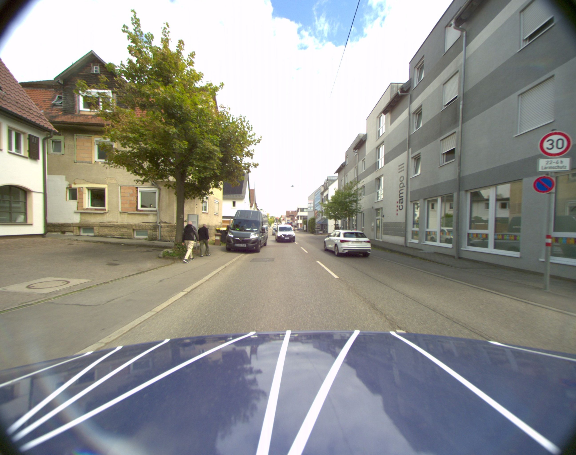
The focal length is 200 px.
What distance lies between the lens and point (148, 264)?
7.83 meters

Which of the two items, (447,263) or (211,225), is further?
(211,225)

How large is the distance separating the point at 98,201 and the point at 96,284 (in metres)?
13.5

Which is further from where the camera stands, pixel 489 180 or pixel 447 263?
pixel 447 263

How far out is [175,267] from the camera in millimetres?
7999

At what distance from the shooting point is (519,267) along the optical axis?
6.77 metres

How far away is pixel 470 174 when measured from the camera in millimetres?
8732

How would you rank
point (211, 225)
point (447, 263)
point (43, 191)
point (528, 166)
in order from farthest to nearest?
point (211, 225) > point (43, 191) > point (447, 263) > point (528, 166)

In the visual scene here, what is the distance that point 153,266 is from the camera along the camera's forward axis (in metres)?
7.66

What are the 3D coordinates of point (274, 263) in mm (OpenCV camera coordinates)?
(-657, 1543, 9289)

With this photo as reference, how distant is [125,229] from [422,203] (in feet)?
63.1

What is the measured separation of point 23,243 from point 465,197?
20296 millimetres

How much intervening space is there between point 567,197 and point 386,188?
1089 centimetres

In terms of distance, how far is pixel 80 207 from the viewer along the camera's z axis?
13.6m

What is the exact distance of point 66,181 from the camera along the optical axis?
13.5 metres

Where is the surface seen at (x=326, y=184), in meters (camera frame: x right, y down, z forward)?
(9.02, -10.81, 48.75)

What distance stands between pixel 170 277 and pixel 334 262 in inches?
269

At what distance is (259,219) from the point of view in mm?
13137

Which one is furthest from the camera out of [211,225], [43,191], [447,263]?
[211,225]

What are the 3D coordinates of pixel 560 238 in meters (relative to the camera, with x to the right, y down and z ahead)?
(7.87, 0.25, 5.86)

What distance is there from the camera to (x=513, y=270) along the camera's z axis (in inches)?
274

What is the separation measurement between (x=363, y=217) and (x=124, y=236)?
861 inches

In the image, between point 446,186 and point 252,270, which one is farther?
point 446,186
